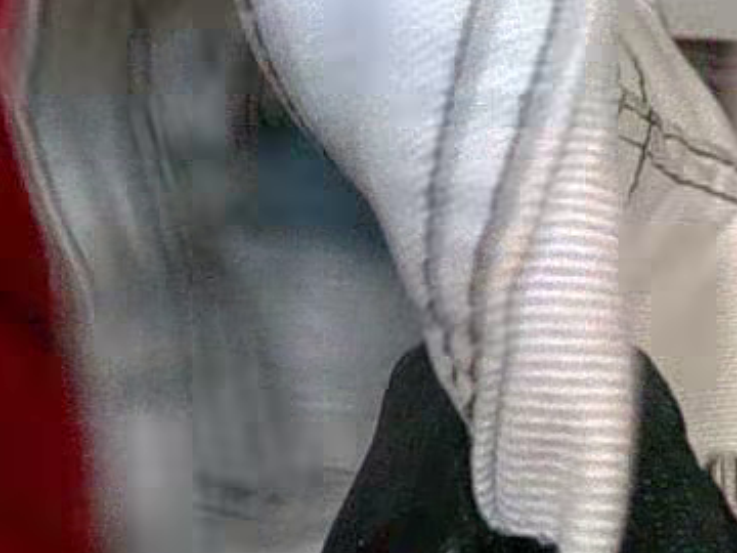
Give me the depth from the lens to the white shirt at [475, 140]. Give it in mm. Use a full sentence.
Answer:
The white shirt at [475, 140] has a depth from the camera of 62 mm.
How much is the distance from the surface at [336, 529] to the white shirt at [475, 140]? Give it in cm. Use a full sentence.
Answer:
The actual distance between the surface at [336, 529] and the white shirt at [475, 140] is close to 3.3 cm.
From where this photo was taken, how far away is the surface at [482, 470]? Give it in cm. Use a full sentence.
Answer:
The surface at [482, 470] appears at a camera distance of 6.0 cm.
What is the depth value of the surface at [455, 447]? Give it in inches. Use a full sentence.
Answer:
The estimated depth of the surface at [455, 447] from the camera is 2.4 in.
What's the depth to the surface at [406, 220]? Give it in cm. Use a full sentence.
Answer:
In camera coordinates, the surface at [406, 220] has a depth of 6.6 cm.
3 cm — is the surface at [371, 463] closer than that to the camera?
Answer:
No
